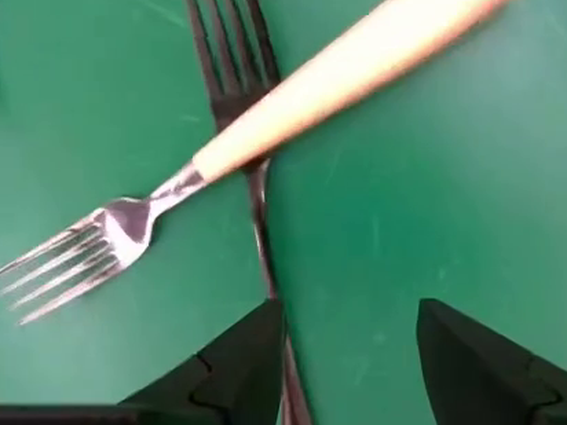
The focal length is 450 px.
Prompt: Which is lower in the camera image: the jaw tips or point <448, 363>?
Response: point <448, 363>

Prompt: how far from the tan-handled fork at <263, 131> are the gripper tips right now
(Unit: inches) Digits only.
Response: 2.7

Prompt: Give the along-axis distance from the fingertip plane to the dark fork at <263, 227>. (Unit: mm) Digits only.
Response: 56

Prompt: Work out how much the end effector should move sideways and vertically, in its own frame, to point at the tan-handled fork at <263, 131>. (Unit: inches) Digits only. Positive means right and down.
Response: (-1.0, -1.5)

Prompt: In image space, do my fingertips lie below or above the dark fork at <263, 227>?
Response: below

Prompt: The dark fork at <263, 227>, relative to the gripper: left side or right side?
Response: left

